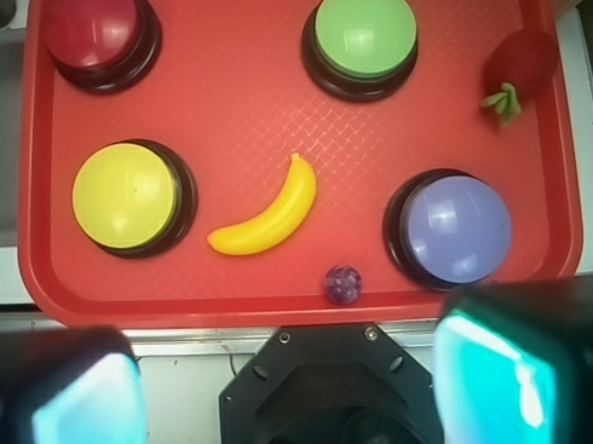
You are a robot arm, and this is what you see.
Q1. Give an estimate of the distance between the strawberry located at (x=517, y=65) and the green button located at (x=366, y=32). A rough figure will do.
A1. 4 in.

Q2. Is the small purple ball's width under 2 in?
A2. Yes.

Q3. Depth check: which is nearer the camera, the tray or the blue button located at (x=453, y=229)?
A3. The blue button.

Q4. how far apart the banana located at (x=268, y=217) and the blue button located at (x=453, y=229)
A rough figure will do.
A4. 5 in.

